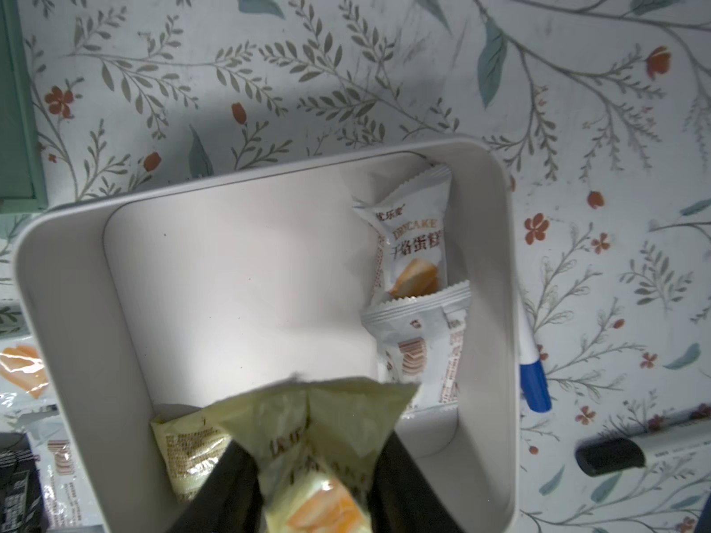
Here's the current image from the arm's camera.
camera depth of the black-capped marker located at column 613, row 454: 23.4 cm
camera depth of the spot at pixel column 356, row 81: 15.5 cm
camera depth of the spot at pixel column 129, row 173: 13.9 cm
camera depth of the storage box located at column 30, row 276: 9.7 cm
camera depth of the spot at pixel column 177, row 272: 15.1 cm
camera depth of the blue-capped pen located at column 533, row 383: 20.2 cm
